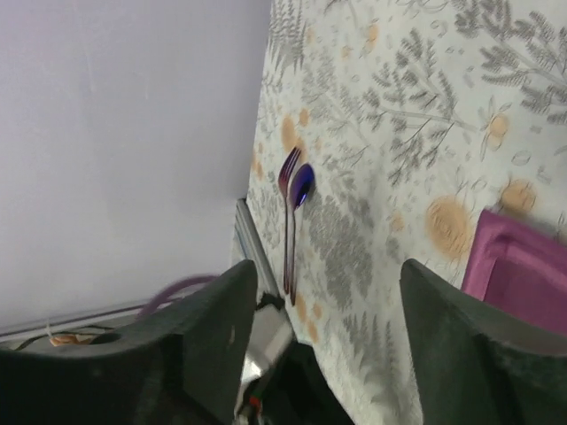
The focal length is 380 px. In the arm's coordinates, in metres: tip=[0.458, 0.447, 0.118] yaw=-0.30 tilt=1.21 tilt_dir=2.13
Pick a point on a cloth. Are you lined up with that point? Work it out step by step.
Cloth: at (461, 106)
Going straight down, the gripper lands at: (497, 234)
Gap right in the picture ≈ -0.042 m
Gap up in the picture ≈ 0.064 m
Picture right, in the arm's axes = (cos(yaw), sin(yaw)) = (cos(-0.30), sin(-0.30)) = (0.955, -0.296)
Picture up, in the arm's axes = (-sin(yaw), cos(yaw)) = (0.296, 0.955)
Move = gap right * picture right + gap up * picture up = -0.042 * (0.955, -0.296) + 0.064 * (0.296, 0.955) = (-0.021, 0.074) m
New position = tip + move = (0.458, 0.447) + (-0.021, 0.074) = (0.437, 0.521) m
Distance to move = sqrt((-0.021)^2 + 0.074^2) = 0.077 m
Lined up (within 0.02 m)? 0.077 >= 0.02, so no
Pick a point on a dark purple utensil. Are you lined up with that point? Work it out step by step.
Dark purple utensil: at (302, 185)
Going straight down, the gripper lands at: (497, 234)
Gap right in the picture ≈ -0.262 m
Gap up in the picture ≈ -0.007 m, ignoring height (the point only appears above the landing spot because of the viewpoint)
Picture right, in the arm's axes = (cos(yaw), sin(yaw)) = (cos(-0.30), sin(-0.30)) = (0.955, -0.296)
Picture up, in the arm's axes = (-sin(yaw), cos(yaw)) = (0.296, 0.955)
Move = gap right * picture right + gap up * picture up = -0.262 * (0.955, -0.296) + (-0.007) * (0.296, 0.955) = (-0.252, 0.071) m
New position = tip + move = (0.458, 0.447) + (-0.252, 0.071) = (0.206, 0.518) m
Distance to move = sqrt((-0.252)^2 + 0.071^2) = 0.262 m
Lined up (within 0.02 m)? 0.262 >= 0.02, so no
